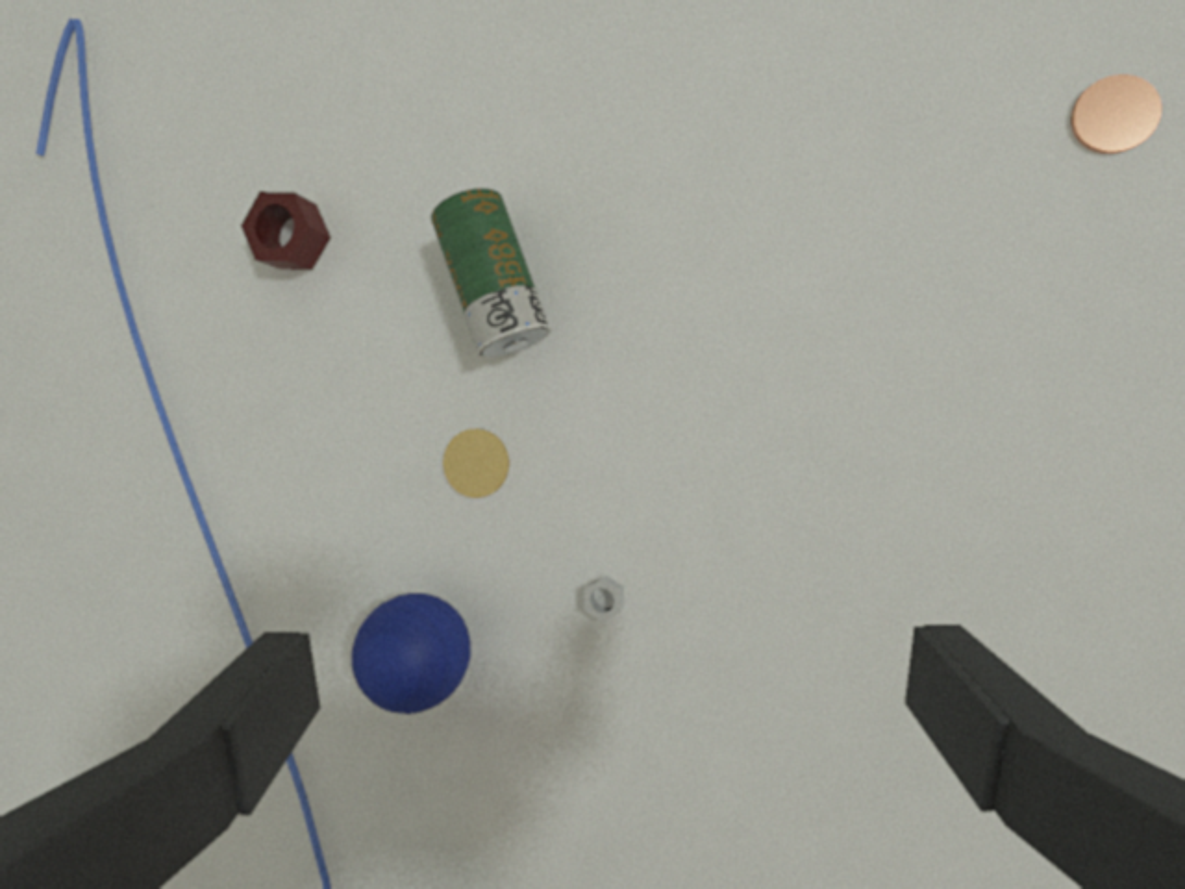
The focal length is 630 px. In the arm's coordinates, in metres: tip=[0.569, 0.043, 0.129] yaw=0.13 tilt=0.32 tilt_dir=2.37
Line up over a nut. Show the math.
Nut: at (595, 606)
Spot straight below the gripper: (676, 539)
Gap right in the picture ≈ -0.028 m
Gap up in the picture ≈ -0.024 m
Picture right, in the arm's axes = (cos(yaw), sin(yaw)) = (cos(0.13), sin(0.13)) = (0.992, 0.130)
Picture up, in the arm's axes = (-sin(yaw), cos(yaw)) = (-0.130, 0.992)
Move = gap right × picture right + gap up × picture up = -0.028 × (0.992, 0.130) + (-0.024) × (-0.130, 0.992) = (-0.025, -0.027) m
New position = tip + move = (0.569, 0.043) + (-0.025, -0.027) = (0.544, 0.016) m
Distance to move = √((-0.025)² + (-0.027)²) = 0.037 m
Lined up before the move (within 0.02 m)? 0.037 ≥ 0.02, so no
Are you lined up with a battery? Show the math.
Battery: at (489, 273)
Spot straight below the gripper: (676, 539)
Gap right in the picture ≈ -0.056 m
Gap up in the picture ≈ 0.089 m
Picture right, in the arm's axes = (cos(yaw), sin(yaw)) = (cos(0.13), sin(0.13)) = (0.992, 0.130)
Picture up, in the arm's axes = (-sin(yaw), cos(yaw)) = (-0.130, 0.992)
Move = gap right × picture right + gap up × picture up = -0.056 × (0.992, 0.130) + 0.089 × (-0.130, 0.992) = (-0.067, 0.081) m
New position = tip + move = (0.569, 0.043) + (-0.067, 0.081) = (0.502, 0.124) m
Distance to move = √((-0.067)² + 0.081²) = 0.105 m
Lined up (within 0.02 m)? 0.105 ≥ 0.02, so no
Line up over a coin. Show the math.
Coin: at (476, 463)
Spot straight below the gripper: (676, 539)
Gap right in the picture ≈ -0.072 m
Gap up in the picture ≈ 0.027 m
Picture right, in the arm's axes = (cos(yaw), sin(yaw)) = (cos(0.13), sin(0.13)) = (0.992, 0.130)
Picture up, in the arm's axes = (-sin(yaw), cos(yaw)) = (-0.130, 0.992)
Move = gap right × picture right + gap up × picture up = -0.072 × (0.992, 0.130) + 0.027 × (-0.130, 0.992) = (-0.075, 0.017) m
New position = tip + move = (0.569, 0.043) + (-0.075, 0.017) = (0.494, 0.060) m
Distance to move = √((-0.075)² + 0.017²) = 0.077 m
Lined up before the move (within 0.02 m)? 0.077 ≥ 0.02, so no
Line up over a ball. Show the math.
Ball: at (411, 652)
Spot straight below the gripper: (676, 539)
Gap right in the picture ≈ -0.080 m
Gap up in the picture ≈ -0.031 m
Picture right, in the arm's axes = (cos(yaw), sin(yaw)) = (cos(0.13), sin(0.13)) = (0.992, 0.130)
Picture up, in the arm's axes = (-sin(yaw), cos(yaw)) = (-0.130, 0.992)
Move = gap right × picture right + gap up × picture up = -0.080 × (0.992, 0.130) + (-0.031) × (-0.130, 0.992) = (-0.075, -0.041) m
New position = tip + move = (0.569, 0.043) + (-0.075, -0.041) = (0.494, 0.002) m
Distance to move = √((-0.075)² + (-0.041)²) = 0.085 m
Lined up before the move (within 0.02 m)? 0.085 ≥ 0.02, so no
